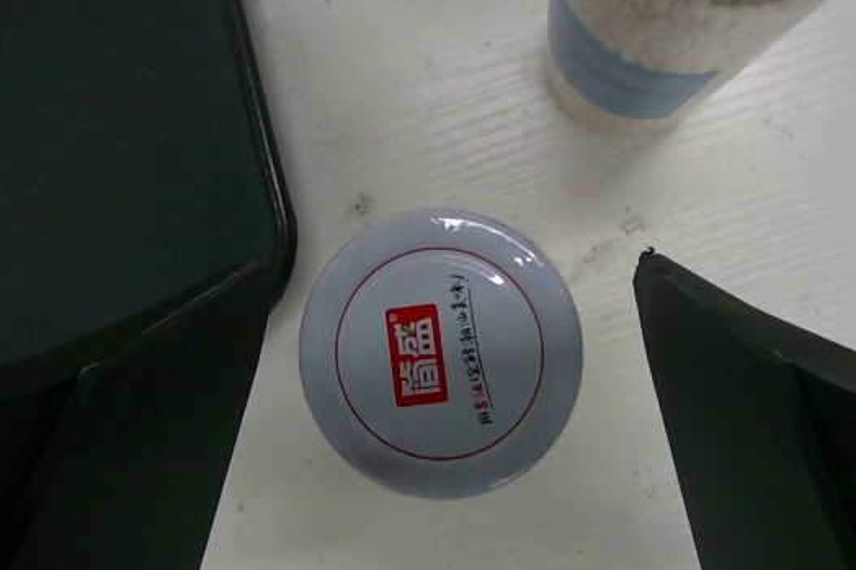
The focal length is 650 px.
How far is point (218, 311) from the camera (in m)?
0.12
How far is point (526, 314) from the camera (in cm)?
13.0
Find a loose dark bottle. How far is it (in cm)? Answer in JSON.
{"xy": [443, 353], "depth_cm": 12.9}
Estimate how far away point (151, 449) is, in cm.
9.6
